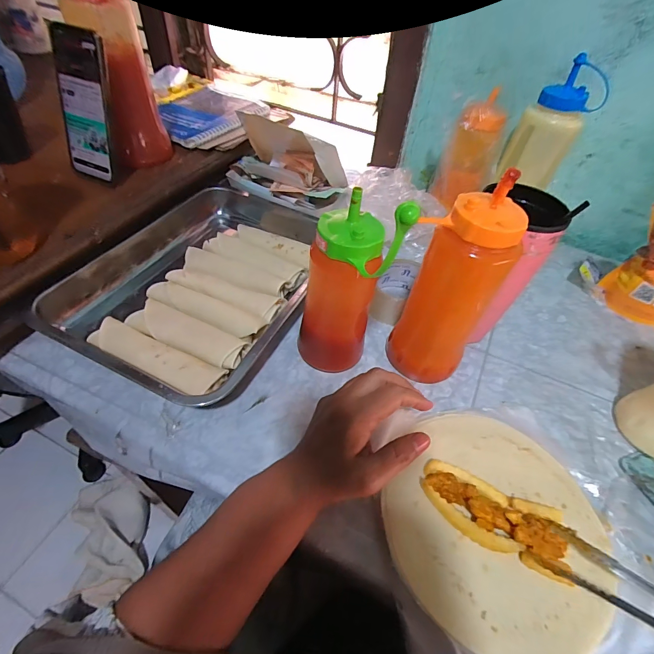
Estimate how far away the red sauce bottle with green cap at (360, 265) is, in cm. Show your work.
Edges: (406, 201), (333, 372)
True span parallel to the image plane ≈ 19.0 cm
Span in the image = √((406 − 333)² + (372 − 201)²) = 186 px
Focal length ≈ 350 px
Distance from the camera = focal length × true span ÷ span in the image = 350 × 19.0 ÷ 186 = 35.8 cm
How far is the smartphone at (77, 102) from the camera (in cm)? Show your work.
Edges: (71, 25), (97, 179)
True span parallel to the image plane ≈ 19.0 cm
Span in the image = √((97 − 71)² + (179 − 25)²) = 156 px
Distance from the camera = focal length × true span ÷ span in the image = 350 × 19.0 ÷ 156 = 42.6 cm
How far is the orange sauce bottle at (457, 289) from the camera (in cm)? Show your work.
Edges: (504, 174), (450, 376)
True span parallel to the image plane ≈ 20.9 cm
Span in the image = √((504 − 450)² + (376 − 174)²) = 209 px
Distance from the camera = focal length × true span ÷ span in the image = 350 × 20.9 ÷ 209 = 35.0 cm
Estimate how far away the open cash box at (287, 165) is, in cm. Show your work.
Edges: (233, 166), (345, 205)
True span parallel to the image plane ≈ 19.0 cm
Span in the image = √((345 − 233)² + (205 − 166)²) = 119 px
Distance from the camera = focal length × true span ÷ span in the image = 350 × 19.0 ÷ 119 = 55.9 cm
